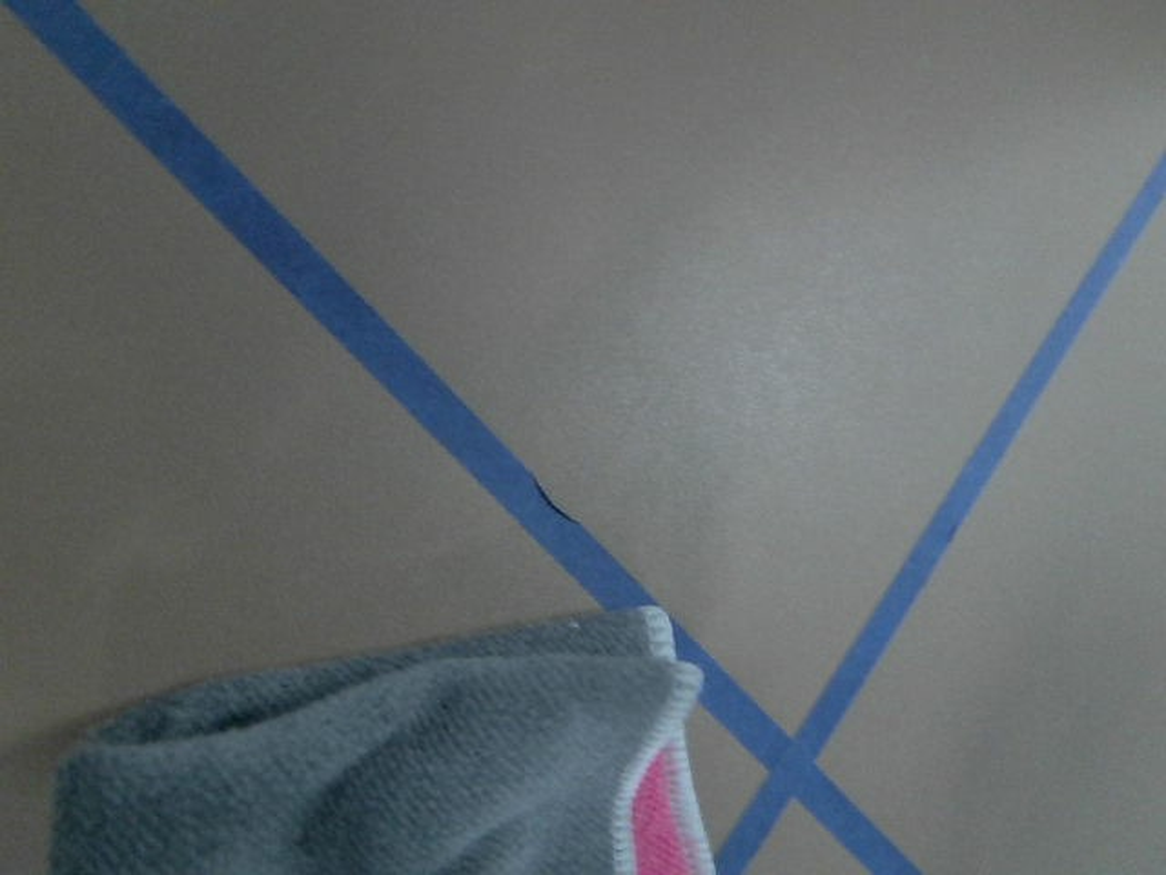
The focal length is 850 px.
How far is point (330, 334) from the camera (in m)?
0.175
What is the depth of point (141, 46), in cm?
16.3
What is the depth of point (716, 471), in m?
0.212
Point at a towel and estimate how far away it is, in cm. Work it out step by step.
Pixel: (520, 751)
Edge pixels: (84, 741), (682, 741)
Span in pixels = 682 − 84 = 598 px
True span ≈ 11.7 cm
Depth = focal length × true span / span in pixels = 850 × 11.7 / 598 = 16.6 cm
